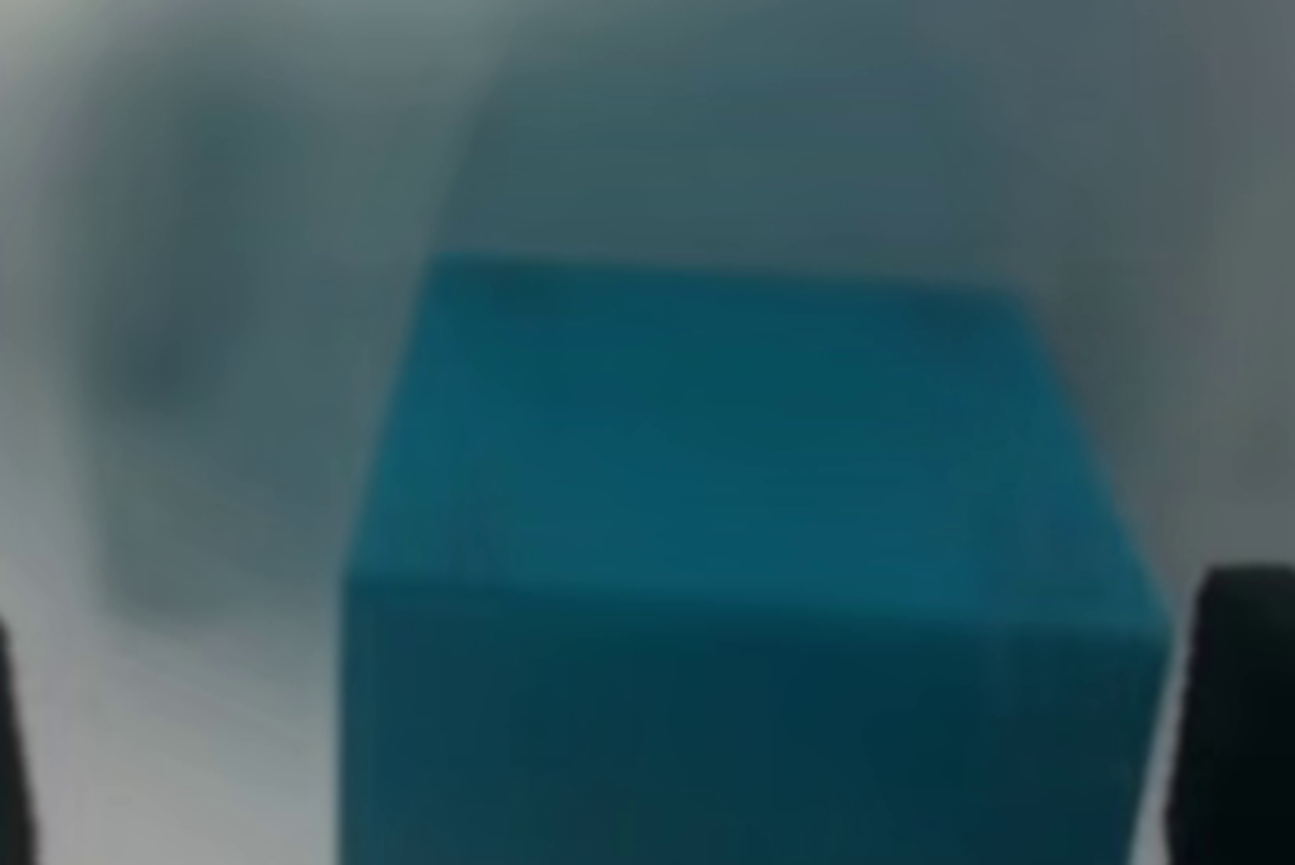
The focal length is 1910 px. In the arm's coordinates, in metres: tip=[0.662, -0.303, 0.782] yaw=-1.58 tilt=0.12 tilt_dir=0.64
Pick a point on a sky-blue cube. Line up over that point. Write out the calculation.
Sky-blue cube: pixel (746, 596)
Where the gripper would land: (555, 680)
Gap right in the image ≈ 0.010 m
Gap up in the image ≈ 0.017 m
Image right, in the arm's axes = (cos(yaw), sin(yaw)) = (cos(-1.58), sin(-1.58)) = (-0.009, -1.000)
Image up, in the arm's axes = (-sin(yaw), cos(yaw)) = (1.000, -0.009)
Move = gap right × image right + gap up × image up = 0.010 × (-0.009, -1.000) + 0.017 × (1.000, -0.009) = (0.017, -0.010) m
New position = tip + move = (0.662, -0.303) + (0.017, -0.010) = (0.679, -0.313) m
Distance to move = √(0.017² + (-0.010)²) = 0.01972 m
Lined up before the move (within 0.02 m)? 0.01972 < 0.02, so yes
